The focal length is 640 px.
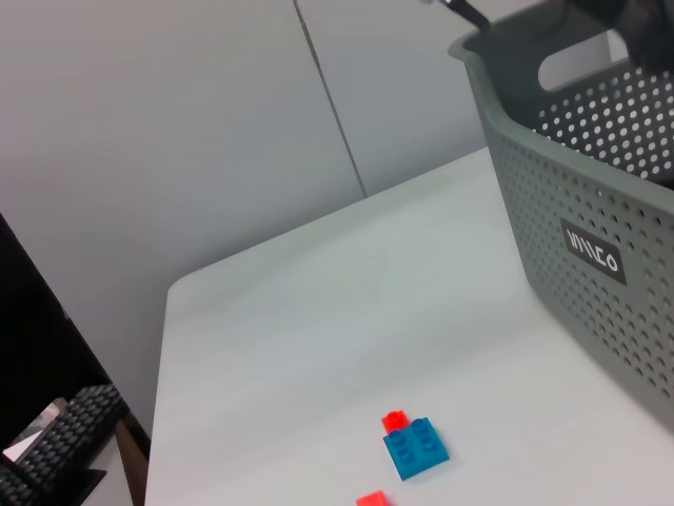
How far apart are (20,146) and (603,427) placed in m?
0.651

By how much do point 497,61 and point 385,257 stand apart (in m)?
0.244

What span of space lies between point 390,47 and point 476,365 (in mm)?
474

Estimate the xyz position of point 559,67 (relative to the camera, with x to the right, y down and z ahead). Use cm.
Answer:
(28.2, -24.5, 84.0)

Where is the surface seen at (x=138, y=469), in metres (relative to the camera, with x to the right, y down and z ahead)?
(-0.291, 0.303, 0.912)

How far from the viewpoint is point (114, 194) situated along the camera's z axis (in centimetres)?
75.9

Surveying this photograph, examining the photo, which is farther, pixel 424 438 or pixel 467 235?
pixel 467 235

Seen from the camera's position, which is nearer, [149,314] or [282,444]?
[282,444]

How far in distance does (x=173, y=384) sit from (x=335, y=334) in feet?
0.521

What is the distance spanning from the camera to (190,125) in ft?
2.455

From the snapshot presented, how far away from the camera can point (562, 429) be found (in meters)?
0.383

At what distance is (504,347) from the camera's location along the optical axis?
18.36 inches

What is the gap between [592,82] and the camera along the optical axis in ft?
1.636

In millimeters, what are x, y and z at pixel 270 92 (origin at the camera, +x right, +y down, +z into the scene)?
(-87, -194, 759)

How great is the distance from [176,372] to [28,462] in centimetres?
44.5

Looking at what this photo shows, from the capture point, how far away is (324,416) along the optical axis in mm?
471

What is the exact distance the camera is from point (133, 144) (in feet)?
2.432

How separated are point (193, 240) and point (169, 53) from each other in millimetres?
226

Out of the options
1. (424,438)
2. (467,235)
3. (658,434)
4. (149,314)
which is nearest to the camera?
(658,434)

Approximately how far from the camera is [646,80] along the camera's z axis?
50.3 cm

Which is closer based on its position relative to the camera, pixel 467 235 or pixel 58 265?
pixel 467 235

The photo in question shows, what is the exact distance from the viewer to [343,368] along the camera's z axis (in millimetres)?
515

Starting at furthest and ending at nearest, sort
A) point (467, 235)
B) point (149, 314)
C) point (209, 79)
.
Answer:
point (149, 314) → point (209, 79) → point (467, 235)
